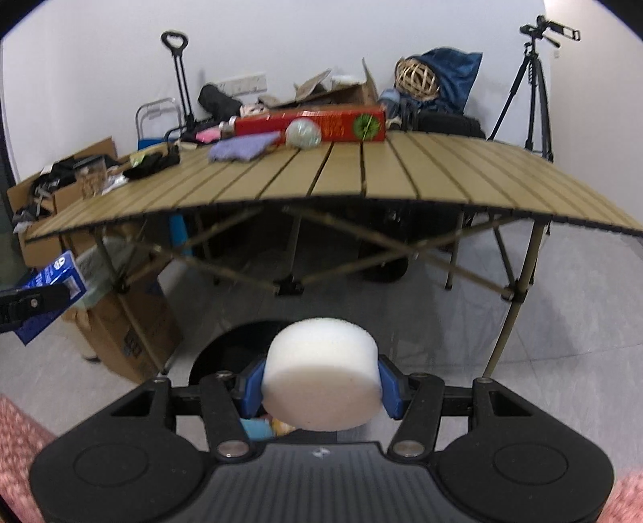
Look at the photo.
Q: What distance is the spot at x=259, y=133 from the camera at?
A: The camera is separated from the spot at x=259, y=133 by 58.9 centimetres.
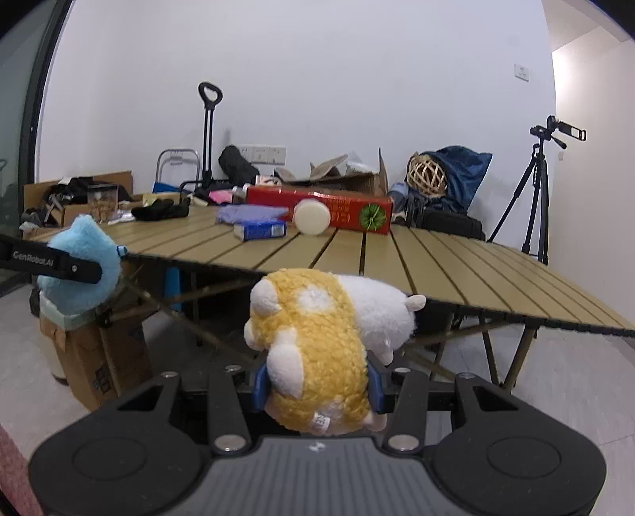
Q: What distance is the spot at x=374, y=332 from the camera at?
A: The camera is separated from the spot at x=374, y=332 by 16.1 centimetres.
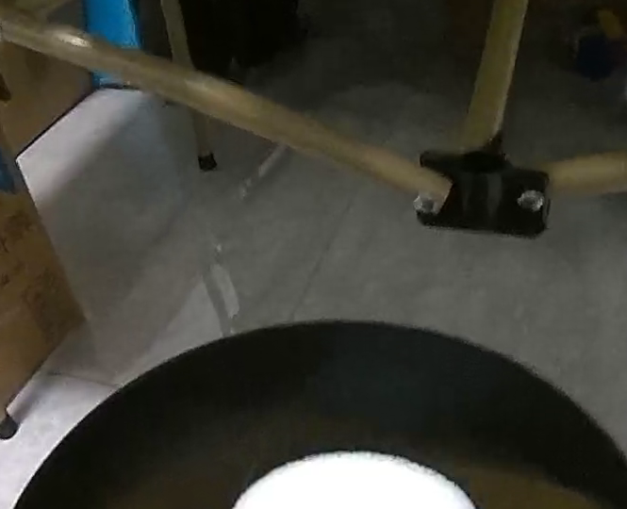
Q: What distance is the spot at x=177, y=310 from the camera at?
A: The camera is separated from the spot at x=177, y=310 by 69.3 centimetres.
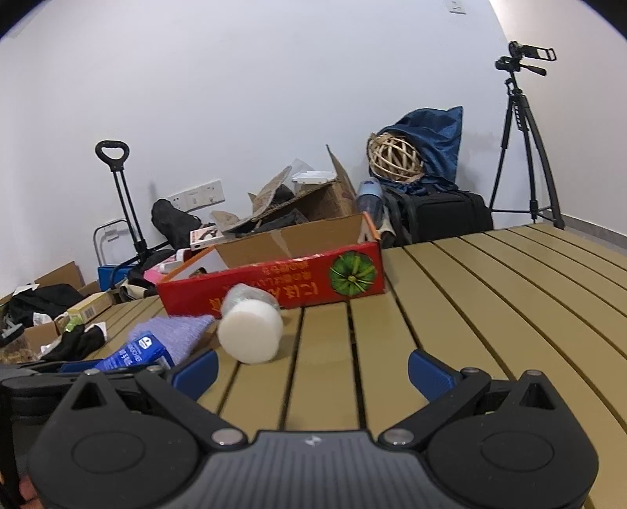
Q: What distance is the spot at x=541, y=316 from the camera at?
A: The camera is separated from the spot at x=541, y=316 by 23.1 centimetres.
